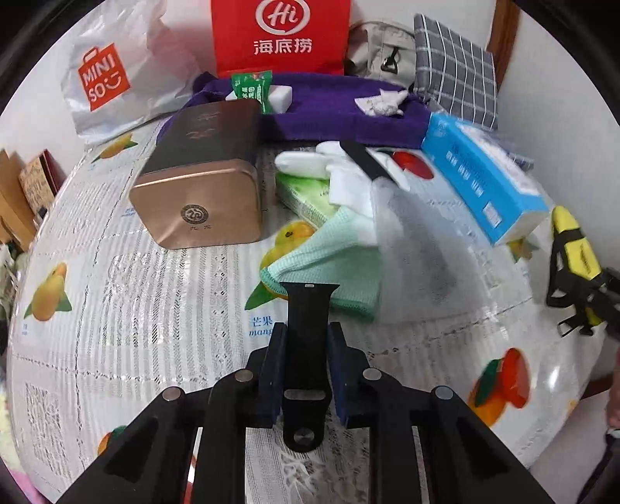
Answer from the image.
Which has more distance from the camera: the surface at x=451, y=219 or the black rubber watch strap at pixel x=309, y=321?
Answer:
surface at x=451, y=219
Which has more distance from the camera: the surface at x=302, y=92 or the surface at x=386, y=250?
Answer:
surface at x=302, y=92
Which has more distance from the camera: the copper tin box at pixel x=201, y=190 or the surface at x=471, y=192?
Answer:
surface at x=471, y=192
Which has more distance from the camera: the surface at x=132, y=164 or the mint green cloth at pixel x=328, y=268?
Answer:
surface at x=132, y=164
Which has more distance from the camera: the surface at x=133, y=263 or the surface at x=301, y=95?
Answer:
surface at x=301, y=95
